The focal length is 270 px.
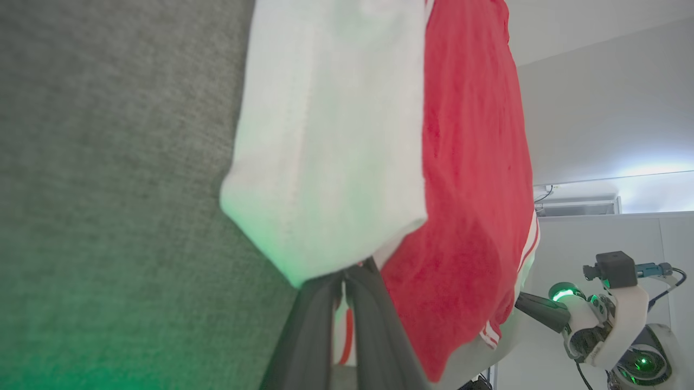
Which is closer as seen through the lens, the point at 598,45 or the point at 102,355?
the point at 102,355

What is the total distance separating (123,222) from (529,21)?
29.85 inches

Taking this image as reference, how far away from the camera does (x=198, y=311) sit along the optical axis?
7.2 centimetres

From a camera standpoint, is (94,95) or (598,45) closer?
(94,95)

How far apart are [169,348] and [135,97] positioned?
0.061 meters

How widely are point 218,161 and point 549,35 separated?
777 mm

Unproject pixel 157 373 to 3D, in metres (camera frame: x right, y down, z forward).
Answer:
(-0.049, 0.042, 0.065)

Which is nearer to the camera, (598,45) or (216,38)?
(216,38)

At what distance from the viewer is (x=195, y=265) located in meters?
0.070

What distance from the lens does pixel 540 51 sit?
0.598 m

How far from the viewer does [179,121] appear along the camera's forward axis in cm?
6.2

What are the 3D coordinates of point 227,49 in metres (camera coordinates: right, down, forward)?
(-0.032, -0.043, 0.069)

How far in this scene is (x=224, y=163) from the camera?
7.0 cm

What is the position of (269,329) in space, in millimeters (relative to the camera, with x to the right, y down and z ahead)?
(-27, 42, 89)

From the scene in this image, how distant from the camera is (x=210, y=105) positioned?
68 mm

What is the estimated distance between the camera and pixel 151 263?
0.201 ft

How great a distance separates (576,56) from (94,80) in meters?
0.883

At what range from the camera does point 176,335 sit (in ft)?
0.223

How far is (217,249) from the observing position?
0.075m

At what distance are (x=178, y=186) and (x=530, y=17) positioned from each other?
73.9 centimetres

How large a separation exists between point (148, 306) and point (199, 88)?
2.16 inches
